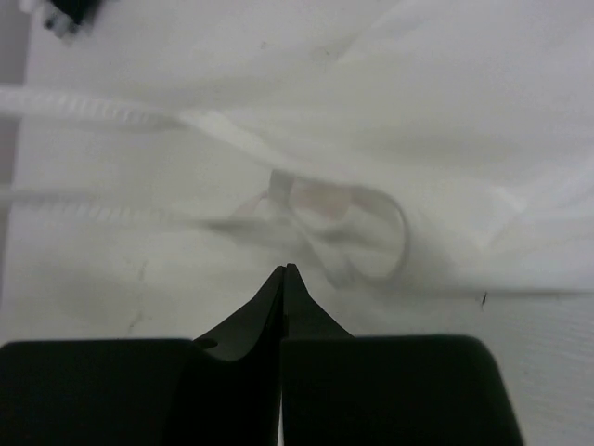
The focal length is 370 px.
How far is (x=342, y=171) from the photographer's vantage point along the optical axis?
0.213 metres

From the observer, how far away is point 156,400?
31 mm

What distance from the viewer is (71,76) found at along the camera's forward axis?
39.6 centimetres

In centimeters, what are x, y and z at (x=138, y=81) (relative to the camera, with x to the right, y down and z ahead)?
(-14.5, -13.2, 32.9)

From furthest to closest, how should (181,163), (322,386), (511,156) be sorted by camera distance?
(181,163) > (511,156) > (322,386)

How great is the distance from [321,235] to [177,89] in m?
0.182

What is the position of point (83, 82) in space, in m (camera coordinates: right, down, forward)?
(-0.227, -0.152, 0.382)

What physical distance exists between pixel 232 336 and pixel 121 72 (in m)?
0.352

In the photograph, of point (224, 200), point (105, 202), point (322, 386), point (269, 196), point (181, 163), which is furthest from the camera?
point (105, 202)

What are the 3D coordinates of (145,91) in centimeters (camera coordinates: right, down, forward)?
(-13.7, -12.0, 32.3)

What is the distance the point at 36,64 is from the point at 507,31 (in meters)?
0.514

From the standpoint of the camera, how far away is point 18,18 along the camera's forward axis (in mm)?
493

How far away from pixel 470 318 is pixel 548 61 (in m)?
0.123

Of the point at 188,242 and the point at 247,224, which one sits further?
the point at 188,242

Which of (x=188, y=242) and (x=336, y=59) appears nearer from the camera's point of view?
(x=336, y=59)

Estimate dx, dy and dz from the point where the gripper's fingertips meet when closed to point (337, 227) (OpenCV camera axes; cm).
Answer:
(2.8, -1.9, 6.4)

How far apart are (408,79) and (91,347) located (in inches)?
7.97

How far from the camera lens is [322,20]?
0.751 ft

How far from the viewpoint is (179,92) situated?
29.7 cm

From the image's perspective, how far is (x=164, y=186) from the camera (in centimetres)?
29.8

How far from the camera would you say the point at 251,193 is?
0.249m

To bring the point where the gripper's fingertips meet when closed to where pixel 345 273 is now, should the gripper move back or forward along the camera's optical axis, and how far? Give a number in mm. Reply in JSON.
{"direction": "forward", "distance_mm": 59}

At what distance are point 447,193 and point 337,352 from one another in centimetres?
16.7

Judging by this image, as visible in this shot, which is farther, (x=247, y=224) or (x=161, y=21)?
(x=161, y=21)

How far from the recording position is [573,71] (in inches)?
6.22

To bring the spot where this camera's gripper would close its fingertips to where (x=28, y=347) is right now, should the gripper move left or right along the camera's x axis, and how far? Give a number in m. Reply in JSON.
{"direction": "left", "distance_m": 0.021}

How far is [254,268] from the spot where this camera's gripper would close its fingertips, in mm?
97
